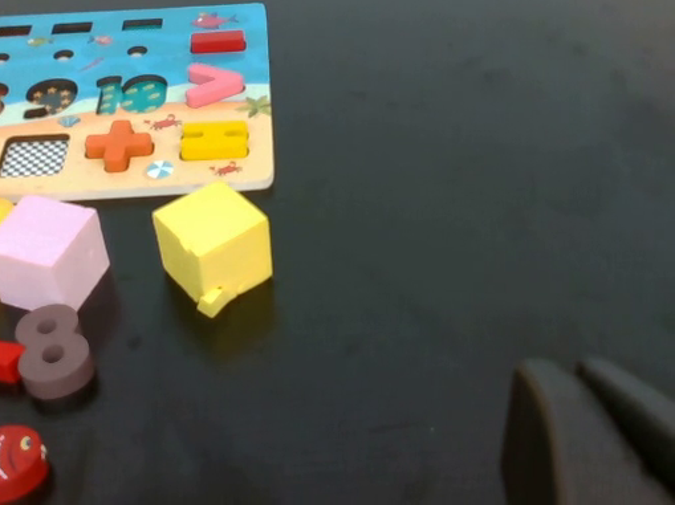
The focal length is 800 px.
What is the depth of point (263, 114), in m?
0.373
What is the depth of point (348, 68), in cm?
40.4
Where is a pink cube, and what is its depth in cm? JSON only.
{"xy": [45, 256], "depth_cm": 27.8}
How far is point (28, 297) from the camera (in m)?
0.293
